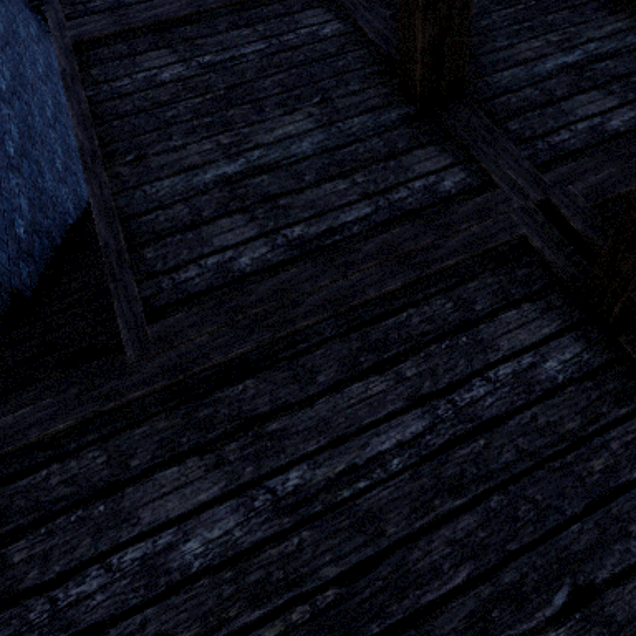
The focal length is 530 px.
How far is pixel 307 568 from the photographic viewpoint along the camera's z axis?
2.02 meters

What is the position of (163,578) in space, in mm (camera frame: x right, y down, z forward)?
(-536, 930, 2090)

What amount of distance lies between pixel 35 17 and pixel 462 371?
14349 millimetres

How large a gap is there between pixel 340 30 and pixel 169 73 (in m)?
1.27

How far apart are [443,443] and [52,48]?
47.7 feet

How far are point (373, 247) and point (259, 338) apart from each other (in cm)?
74

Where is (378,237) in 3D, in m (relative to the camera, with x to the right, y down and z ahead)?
(0.33, -0.43, 2.73)

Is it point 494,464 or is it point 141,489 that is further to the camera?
point 141,489

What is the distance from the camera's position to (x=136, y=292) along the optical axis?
9.03ft

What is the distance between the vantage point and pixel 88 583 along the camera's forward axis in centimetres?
212

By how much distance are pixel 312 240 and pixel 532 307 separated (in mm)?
1181

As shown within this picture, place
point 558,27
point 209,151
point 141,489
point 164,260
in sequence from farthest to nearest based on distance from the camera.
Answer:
point 558,27 → point 209,151 → point 164,260 → point 141,489

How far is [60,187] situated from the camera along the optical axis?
8.77m

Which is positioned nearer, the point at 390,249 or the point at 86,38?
the point at 390,249

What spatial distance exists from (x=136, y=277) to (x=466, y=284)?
1.67m

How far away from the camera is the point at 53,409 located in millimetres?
2476

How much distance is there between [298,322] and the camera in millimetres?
2533

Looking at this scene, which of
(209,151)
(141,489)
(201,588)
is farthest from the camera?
(209,151)

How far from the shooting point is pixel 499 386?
2.26m

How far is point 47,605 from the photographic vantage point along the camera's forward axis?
2110 mm

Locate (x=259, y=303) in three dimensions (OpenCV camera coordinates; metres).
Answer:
(-0.26, -0.08, 2.62)

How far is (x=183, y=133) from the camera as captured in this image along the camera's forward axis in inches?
134

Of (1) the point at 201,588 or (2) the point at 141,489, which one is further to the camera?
(2) the point at 141,489
